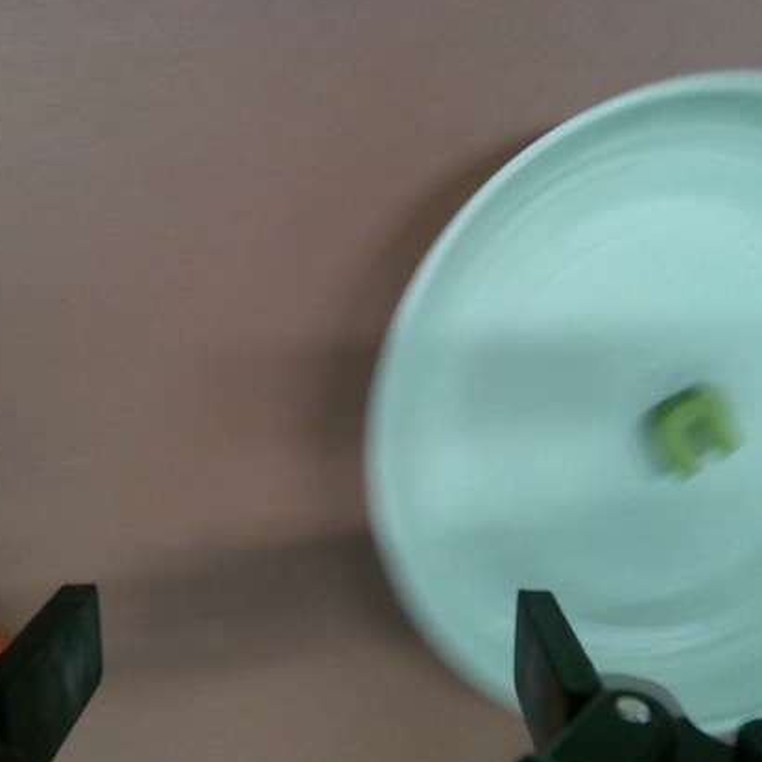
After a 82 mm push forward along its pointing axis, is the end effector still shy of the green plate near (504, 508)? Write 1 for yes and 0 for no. 0
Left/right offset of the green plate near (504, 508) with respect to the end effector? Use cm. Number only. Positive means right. 5.7
